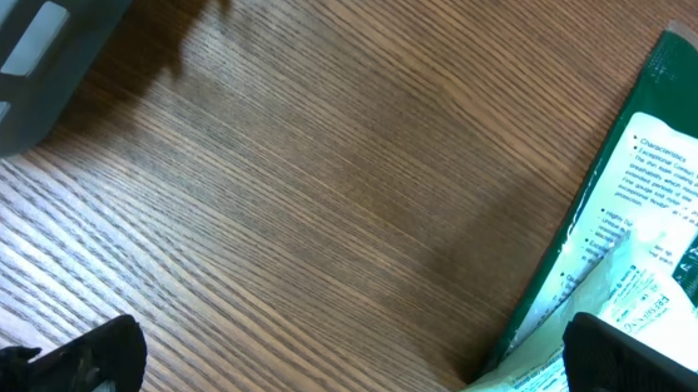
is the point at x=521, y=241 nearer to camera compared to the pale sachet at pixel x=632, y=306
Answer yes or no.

no

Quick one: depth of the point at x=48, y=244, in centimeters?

Estimated at 18.6 cm.

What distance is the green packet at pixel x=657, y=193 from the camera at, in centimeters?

I'd estimate 17.4 cm.

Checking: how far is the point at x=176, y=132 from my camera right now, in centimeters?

Around 18.1 cm.

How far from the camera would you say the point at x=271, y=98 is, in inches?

The point at x=271, y=98 sits about 7.1 in away.

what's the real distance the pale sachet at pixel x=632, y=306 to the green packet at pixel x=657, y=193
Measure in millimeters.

Just about 56 mm.

